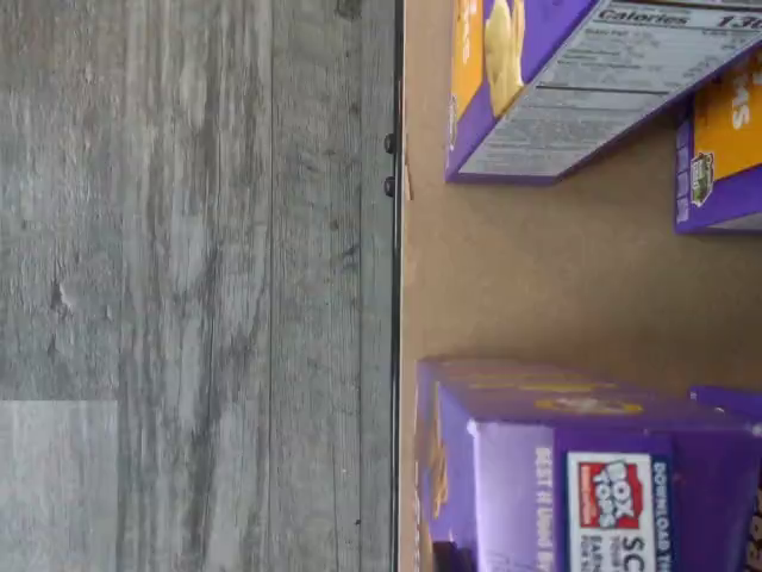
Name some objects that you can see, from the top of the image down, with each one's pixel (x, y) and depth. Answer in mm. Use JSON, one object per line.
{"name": "purple snack box", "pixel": [538, 88], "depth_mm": 193}
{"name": "purple snack box", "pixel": [719, 150], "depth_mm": 285}

